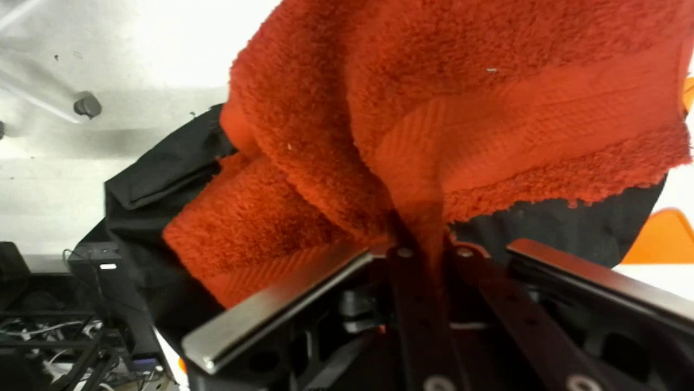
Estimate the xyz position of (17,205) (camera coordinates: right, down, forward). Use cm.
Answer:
(-129.3, 3.3, 155.7)

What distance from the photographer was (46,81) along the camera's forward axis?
4.258 feet

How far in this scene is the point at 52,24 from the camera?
120.9cm

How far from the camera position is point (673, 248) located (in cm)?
139.5

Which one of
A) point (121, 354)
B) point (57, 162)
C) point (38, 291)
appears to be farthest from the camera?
point (38, 291)

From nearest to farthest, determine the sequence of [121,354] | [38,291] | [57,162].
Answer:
1. [121,354]
2. [57,162]
3. [38,291]

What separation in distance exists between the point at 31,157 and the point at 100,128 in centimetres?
31.8

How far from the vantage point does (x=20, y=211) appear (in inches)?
62.02

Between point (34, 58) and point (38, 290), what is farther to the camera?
point (38, 290)

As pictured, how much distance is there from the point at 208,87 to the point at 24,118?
2.215ft

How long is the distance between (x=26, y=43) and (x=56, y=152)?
0.374 metres

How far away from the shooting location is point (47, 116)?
135.9 centimetres

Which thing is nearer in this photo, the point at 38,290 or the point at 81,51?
the point at 81,51

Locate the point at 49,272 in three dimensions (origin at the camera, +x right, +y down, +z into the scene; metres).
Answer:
(-1.300, 0.330, 1.736)

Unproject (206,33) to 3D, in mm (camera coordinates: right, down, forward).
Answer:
(-427, -490, 1199)

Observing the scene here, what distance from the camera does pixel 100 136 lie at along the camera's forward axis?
1385 mm

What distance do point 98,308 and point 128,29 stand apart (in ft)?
2.719

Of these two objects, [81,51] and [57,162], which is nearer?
[81,51]

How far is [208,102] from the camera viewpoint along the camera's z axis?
1300 millimetres

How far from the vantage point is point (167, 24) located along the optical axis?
1.195 m

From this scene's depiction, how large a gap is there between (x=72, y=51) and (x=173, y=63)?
31.6 cm

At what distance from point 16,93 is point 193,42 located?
0.576 meters

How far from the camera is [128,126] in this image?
4.467 ft
